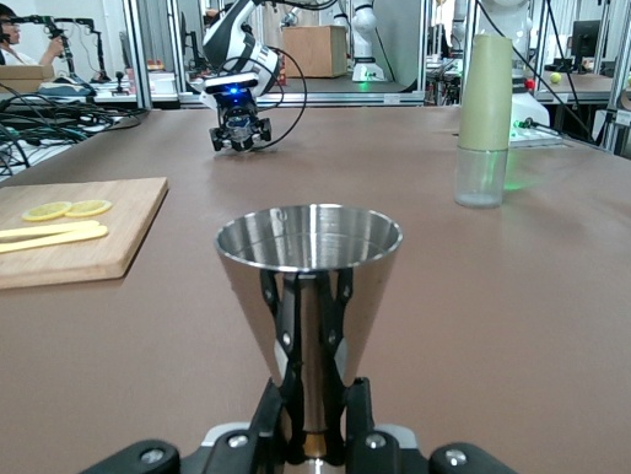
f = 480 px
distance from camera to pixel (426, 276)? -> about 47.5 cm
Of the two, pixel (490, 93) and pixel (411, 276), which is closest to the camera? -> pixel (411, 276)
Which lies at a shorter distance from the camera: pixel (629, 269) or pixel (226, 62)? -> pixel (629, 269)
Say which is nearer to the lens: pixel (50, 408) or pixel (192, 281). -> pixel (50, 408)
